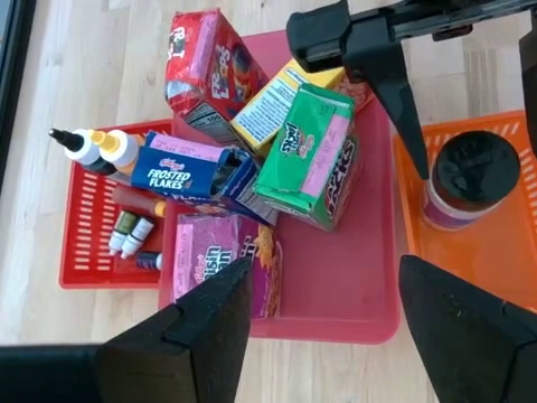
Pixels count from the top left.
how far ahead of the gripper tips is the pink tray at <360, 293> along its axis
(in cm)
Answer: 17.0 centimeters in the pointing direction.
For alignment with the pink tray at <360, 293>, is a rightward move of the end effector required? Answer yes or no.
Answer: yes
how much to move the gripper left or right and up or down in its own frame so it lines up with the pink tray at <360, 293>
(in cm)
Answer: It's 5.0 centimeters to the right and 12.3 centimeters down in the gripper's frame.
